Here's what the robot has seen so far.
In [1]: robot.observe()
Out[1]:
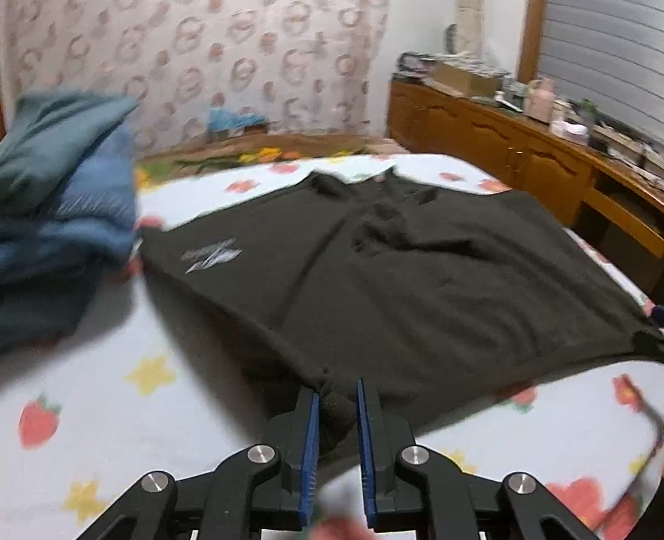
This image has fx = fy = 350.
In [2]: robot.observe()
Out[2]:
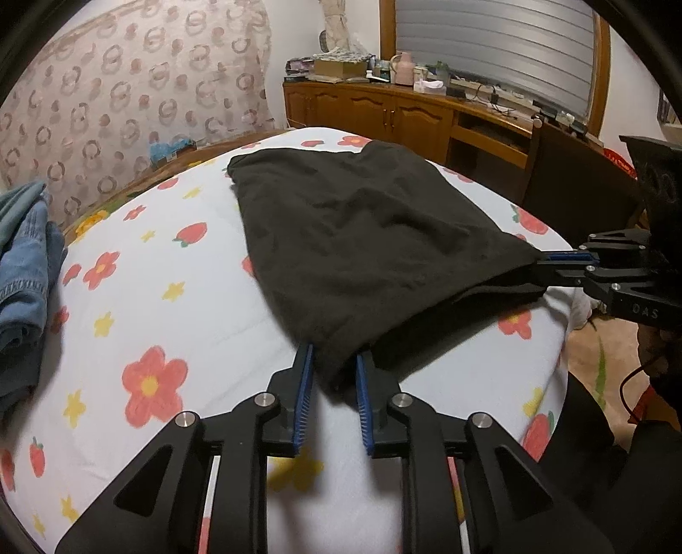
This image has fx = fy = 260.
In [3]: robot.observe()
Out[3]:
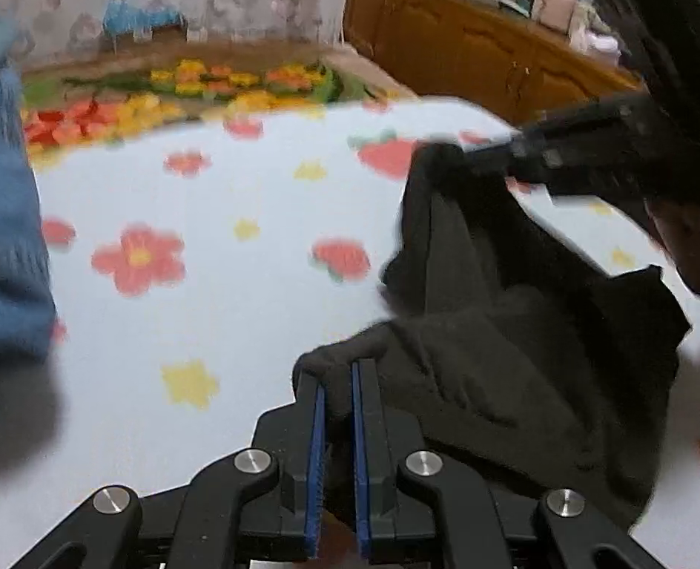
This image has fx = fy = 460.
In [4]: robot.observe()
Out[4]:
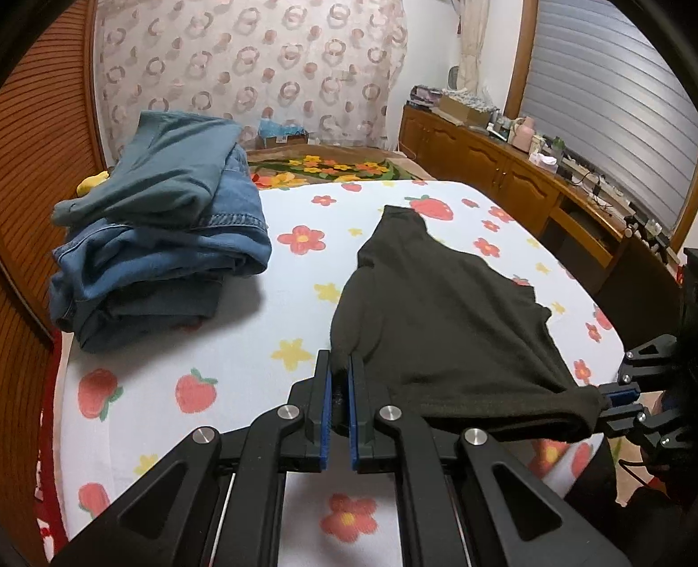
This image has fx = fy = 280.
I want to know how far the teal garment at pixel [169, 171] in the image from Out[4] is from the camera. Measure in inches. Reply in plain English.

About 5.7 in.

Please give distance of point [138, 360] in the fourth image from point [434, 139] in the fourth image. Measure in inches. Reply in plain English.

Straight line: 81.5 in.

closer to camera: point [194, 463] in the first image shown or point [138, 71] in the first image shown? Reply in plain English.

Point [194, 463] in the first image shown is closest.

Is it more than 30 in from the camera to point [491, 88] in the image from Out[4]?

Yes

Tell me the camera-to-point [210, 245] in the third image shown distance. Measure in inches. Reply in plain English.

10.0 in from the camera.

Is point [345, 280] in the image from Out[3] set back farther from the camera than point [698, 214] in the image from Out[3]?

Yes

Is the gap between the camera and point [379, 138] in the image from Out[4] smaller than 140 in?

Yes

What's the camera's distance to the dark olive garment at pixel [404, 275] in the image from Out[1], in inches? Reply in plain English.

Maybe 9.3 in.

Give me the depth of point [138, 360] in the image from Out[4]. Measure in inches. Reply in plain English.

Point [138, 360] in the image from Out[4] sits about 6.6 in away.

